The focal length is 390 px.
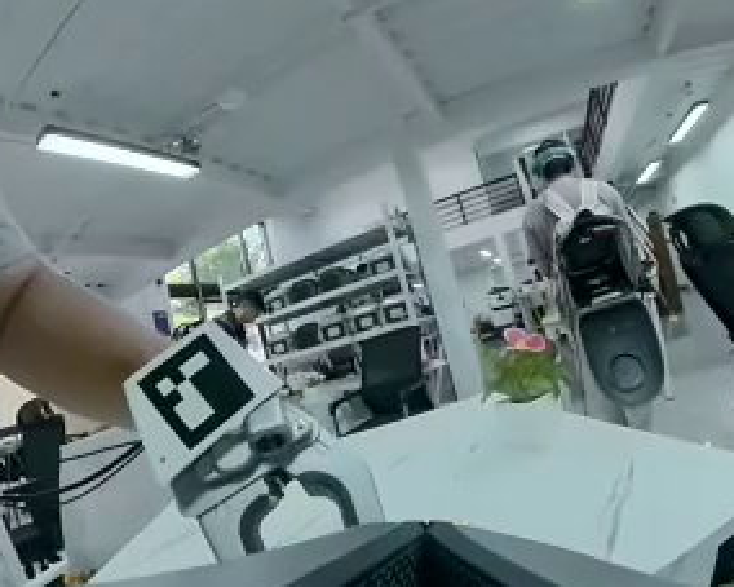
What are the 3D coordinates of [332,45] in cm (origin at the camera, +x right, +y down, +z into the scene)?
(-27.4, -166.6, 245.6)

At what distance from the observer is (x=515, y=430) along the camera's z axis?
47.6cm

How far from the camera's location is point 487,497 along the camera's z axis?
36.3cm

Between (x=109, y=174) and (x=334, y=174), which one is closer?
(x=109, y=174)

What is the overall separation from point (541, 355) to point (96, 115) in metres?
3.17

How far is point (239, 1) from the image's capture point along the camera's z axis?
192.5cm

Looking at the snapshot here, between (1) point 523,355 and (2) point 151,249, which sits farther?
(2) point 151,249

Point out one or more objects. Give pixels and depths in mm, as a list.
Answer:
- flower pot [520, 365]: 469 mm

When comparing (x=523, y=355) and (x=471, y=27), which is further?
(x=471, y=27)

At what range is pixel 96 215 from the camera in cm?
375.0

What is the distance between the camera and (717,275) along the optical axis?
0.93 meters

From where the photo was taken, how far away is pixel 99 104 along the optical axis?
2.35 metres

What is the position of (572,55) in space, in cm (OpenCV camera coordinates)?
(171.5, -214.7, 288.4)

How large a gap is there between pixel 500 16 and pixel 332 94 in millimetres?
1394

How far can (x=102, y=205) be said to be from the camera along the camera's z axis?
11.771 ft

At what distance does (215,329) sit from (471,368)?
10.958ft

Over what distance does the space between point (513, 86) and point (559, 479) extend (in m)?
3.67

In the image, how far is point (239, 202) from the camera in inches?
175.50
